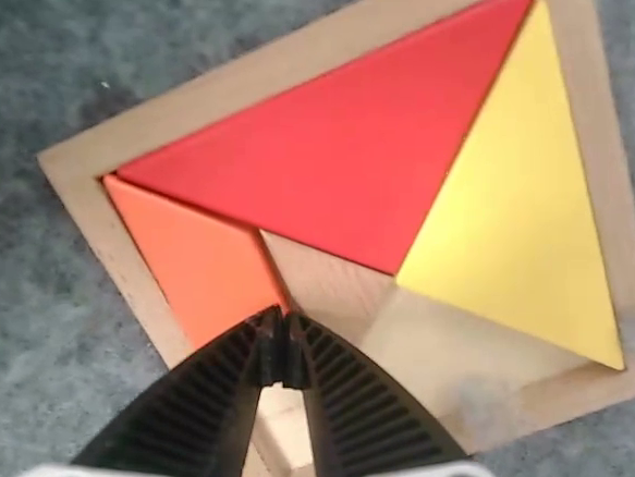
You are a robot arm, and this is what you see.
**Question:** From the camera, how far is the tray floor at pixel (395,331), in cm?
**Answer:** 13.7 cm

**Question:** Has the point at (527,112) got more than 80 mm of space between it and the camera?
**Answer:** yes

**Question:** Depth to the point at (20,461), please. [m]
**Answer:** 0.147 m

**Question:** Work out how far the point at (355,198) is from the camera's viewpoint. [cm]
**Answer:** 12.0 cm

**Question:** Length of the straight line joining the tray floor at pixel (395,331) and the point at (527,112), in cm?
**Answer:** 6.4 cm

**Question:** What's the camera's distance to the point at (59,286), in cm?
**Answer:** 12.9 cm

